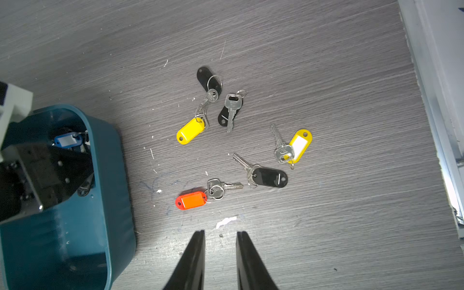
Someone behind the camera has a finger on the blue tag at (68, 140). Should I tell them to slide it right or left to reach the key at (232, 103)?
Right
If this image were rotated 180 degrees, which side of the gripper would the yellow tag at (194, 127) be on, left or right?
Right
